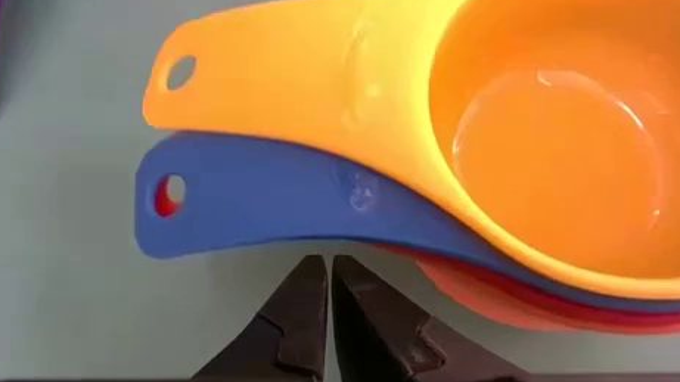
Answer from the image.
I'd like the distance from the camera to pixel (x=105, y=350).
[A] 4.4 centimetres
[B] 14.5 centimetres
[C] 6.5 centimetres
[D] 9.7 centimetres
B
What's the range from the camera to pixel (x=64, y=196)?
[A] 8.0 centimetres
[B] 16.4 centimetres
B
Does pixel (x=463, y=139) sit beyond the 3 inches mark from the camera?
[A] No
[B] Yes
B
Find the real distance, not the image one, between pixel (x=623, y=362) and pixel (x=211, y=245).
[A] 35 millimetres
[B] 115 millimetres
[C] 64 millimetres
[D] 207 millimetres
B
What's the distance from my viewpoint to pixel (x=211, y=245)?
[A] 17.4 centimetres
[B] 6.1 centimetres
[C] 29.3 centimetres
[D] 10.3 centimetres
D
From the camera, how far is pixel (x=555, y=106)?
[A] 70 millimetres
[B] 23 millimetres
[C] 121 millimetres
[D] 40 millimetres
C
